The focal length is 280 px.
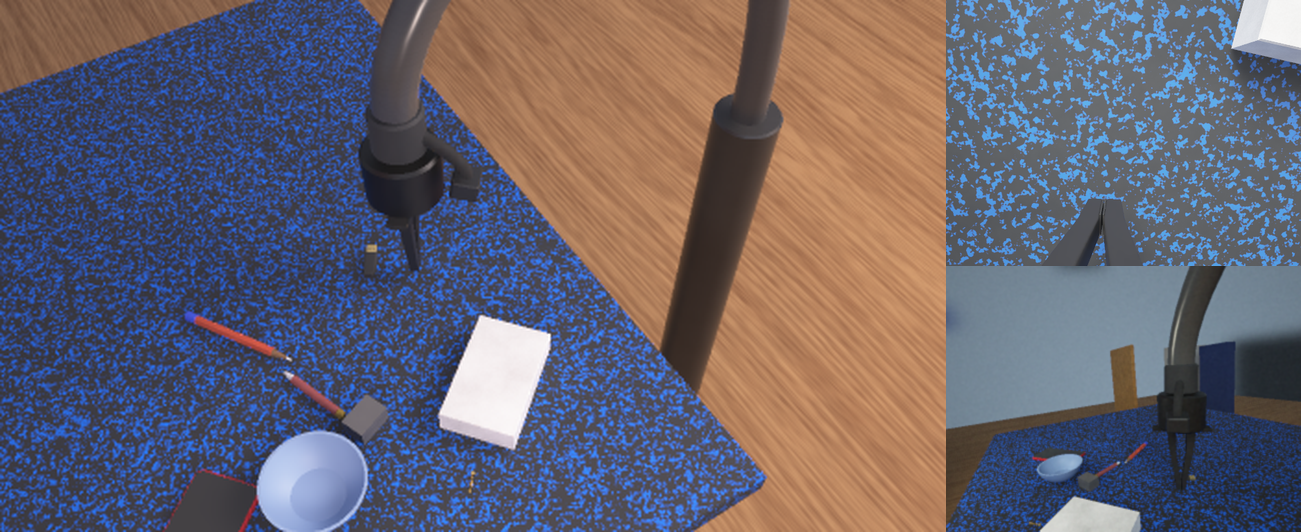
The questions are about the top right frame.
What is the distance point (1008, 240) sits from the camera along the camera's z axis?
170 mm

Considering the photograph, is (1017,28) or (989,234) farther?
(989,234)

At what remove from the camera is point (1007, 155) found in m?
0.161

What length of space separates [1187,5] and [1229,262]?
0.157 m

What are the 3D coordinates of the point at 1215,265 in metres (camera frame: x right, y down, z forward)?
(0.059, 0.085, 0.176)

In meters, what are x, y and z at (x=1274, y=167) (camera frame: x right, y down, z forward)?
(0.091, 0.021, 0.166)

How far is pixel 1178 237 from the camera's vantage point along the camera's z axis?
0.565 ft

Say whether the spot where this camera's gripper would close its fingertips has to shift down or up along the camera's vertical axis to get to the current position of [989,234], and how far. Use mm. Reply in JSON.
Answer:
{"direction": "down", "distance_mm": 22}

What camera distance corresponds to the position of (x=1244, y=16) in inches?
5.65

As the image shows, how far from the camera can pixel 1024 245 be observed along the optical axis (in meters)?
0.171

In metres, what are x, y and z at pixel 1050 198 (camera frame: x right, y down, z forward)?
(-0.044, 0.039, 0.166)

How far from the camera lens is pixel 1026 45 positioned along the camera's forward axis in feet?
0.493

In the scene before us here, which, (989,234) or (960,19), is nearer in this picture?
(960,19)

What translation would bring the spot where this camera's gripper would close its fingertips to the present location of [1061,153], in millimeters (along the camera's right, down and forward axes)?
(-26, -29, 12)

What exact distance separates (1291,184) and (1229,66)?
0.082m

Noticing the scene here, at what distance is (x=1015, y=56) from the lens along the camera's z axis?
0.151 metres

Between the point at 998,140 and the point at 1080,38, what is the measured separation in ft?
0.245

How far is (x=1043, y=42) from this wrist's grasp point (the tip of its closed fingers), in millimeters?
97

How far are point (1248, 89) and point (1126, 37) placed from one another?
0.246ft

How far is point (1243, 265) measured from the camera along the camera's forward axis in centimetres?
17.7

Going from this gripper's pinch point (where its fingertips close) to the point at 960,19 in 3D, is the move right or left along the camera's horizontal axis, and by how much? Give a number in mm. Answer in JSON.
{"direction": "left", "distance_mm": 77}

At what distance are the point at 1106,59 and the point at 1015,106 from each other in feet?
0.189

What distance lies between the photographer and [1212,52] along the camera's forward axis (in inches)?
6.04

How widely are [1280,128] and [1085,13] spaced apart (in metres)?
0.129
